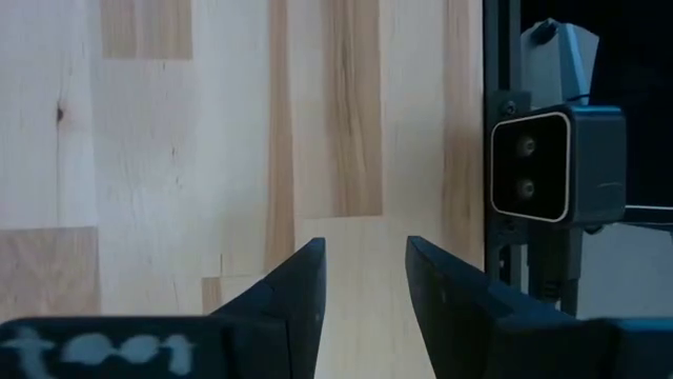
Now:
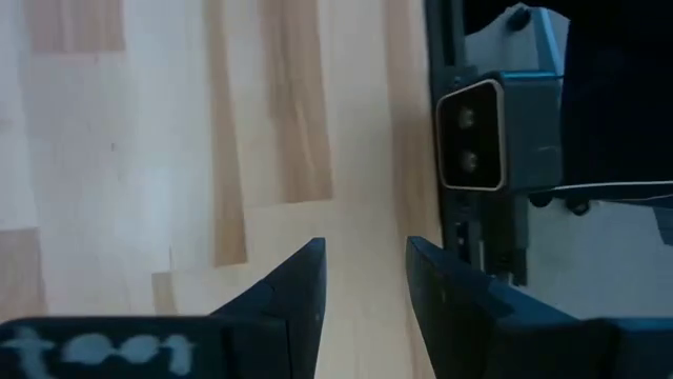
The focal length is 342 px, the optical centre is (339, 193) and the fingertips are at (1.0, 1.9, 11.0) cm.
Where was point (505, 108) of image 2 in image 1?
[574, 143]
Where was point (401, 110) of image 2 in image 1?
[454, 130]
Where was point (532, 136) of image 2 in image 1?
[598, 171]
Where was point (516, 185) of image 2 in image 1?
[576, 219]
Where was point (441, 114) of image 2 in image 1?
[496, 138]
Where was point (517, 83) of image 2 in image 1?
[587, 118]
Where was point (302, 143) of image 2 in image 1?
[356, 157]
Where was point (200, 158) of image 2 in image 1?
[256, 167]
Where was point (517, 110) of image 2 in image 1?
[585, 144]
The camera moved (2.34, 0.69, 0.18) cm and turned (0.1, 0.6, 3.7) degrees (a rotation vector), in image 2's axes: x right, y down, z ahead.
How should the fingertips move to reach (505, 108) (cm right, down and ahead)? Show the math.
Same point in image 1: (574, 143)
Lens distortion: small
Without the rotation = (574, 143) rotated by (-0.1, -0.6, -3.7) degrees = (565, 129)
Parallax in x = 565 - 505 = 60 px
Pixels from centre = 565 - 339 = 226 px
Depth = (focal length * move right - pixels from centre * move ahead) / parallax = (342 * 2.34 - 226 * 0.18) / 60 = (800.28 - 40.68) / 60 = 759.6 / 60 = 12.7 cm
Right of the camera = (x - centre x) * depth / focal length = (505 - 339) * 12.7 / 342 = 6.2 cm
Down from the camera = (y - centre y) * depth / focal length = (108 - 193) * 12.7 / 342 = -3.2 cm
Offset = (right, down, depth) - fingertips = (6.2, -3.2, 12.7) - (1.0, 1.9, 11.0) = (5.2, -5.1, 1.7) cm
Between the fingers? no
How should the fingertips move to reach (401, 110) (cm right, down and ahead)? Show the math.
Same point in image 1: (454, 130)
Lens distortion: small
Without the rotation = (454, 130) rotated by (-0.1, -0.6, -3.7) degrees = (446, 124)
Parallax in x = 446 - 401 = 45 px
Pixels from centre = 446 - 339 = 107 px
Depth = (focal length * move right - pixels from centre * move ahead) / parallax = (342 * 2.34 - 107 * 0.18) / 45 = (800.28 - 19.26) / 45 = 781.02 / 45 = 17.4 cm
Right of the camera = (x - centre x) * depth / focal length = (401 - 339) * 17.4 / 342 = 3.2 cm
Down from the camera = (y - centre y) * depth / focal length = (110 - 193) * 17.4 / 342 = -4.2 cm
Offset = (right, down, depth) - fingertips = (3.2, -4.2, 17.4) - (1.0, 1.9, 11.0) = (2.2, -6.1, 6.4) cm
Between the fingers? no
